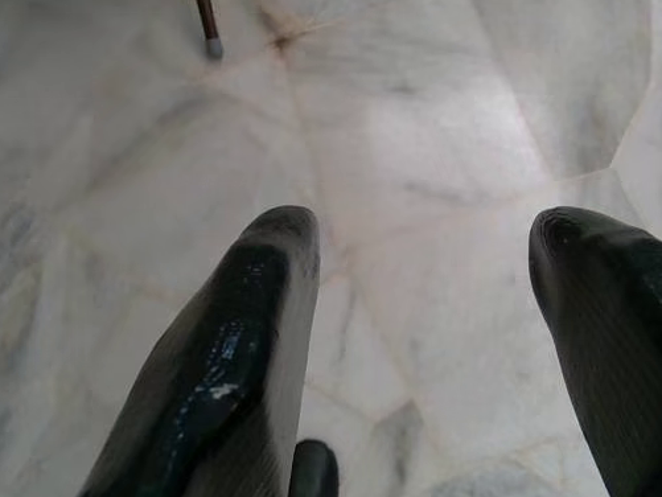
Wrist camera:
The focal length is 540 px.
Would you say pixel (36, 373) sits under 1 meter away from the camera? Yes
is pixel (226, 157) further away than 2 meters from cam No
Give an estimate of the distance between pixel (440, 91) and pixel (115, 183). 0.516 meters
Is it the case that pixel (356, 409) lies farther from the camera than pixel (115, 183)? No
